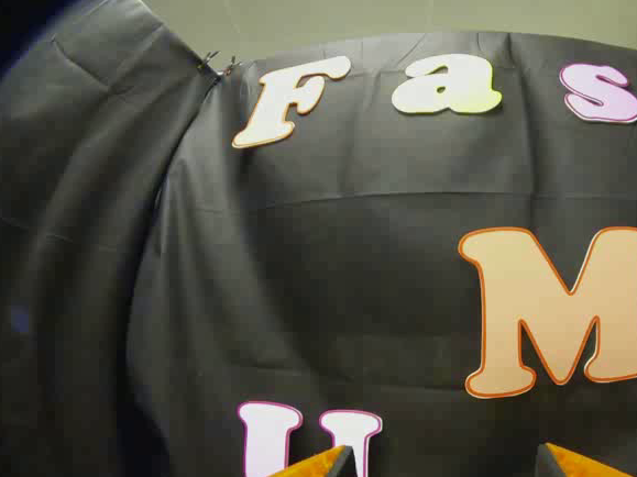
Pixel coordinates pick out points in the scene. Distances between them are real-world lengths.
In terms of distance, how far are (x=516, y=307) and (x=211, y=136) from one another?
0.88m

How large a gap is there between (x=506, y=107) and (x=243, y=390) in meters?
0.85

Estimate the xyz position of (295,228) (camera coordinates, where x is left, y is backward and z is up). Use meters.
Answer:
(0.045, -0.679, 0.023)

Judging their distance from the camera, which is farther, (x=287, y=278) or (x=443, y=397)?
(x=287, y=278)

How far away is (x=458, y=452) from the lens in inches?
17.81

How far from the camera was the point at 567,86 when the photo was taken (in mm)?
612

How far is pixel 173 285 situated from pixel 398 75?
77.0 cm

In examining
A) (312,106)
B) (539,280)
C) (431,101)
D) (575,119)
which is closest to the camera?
(539,280)

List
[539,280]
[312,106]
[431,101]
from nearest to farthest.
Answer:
[539,280]
[431,101]
[312,106]

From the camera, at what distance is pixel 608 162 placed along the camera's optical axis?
486 millimetres

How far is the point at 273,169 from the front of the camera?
76.2 cm

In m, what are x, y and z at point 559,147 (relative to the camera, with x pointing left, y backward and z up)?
(-0.431, -0.537, 0.220)

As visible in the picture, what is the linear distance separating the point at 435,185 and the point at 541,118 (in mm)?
291

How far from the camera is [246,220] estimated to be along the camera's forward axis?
73.7cm

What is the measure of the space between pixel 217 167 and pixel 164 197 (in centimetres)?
16.9

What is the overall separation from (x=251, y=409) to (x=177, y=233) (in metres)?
0.48

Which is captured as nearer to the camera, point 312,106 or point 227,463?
point 227,463

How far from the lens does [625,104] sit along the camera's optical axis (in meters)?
0.53

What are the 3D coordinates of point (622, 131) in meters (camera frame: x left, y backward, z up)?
(-0.577, -0.494, 0.293)

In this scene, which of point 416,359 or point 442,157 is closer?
point 416,359

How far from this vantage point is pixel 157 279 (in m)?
0.79

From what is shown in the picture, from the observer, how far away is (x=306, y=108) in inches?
34.89

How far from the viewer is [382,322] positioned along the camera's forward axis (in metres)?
0.56
